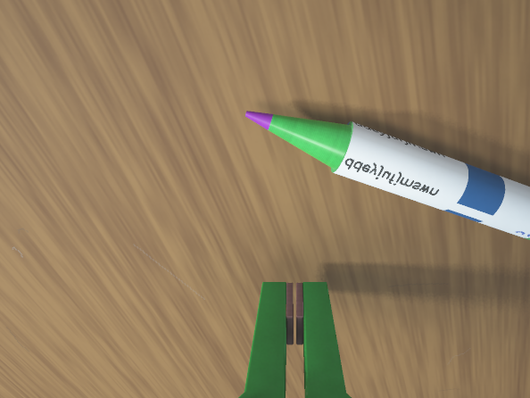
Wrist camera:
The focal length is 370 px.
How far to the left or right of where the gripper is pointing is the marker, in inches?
Estimate: 1.4 inches to the right.
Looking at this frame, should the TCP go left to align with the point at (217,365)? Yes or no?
Yes
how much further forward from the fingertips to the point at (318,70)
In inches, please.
0.5 inches or so.
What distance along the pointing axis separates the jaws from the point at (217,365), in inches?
0.5 inches.
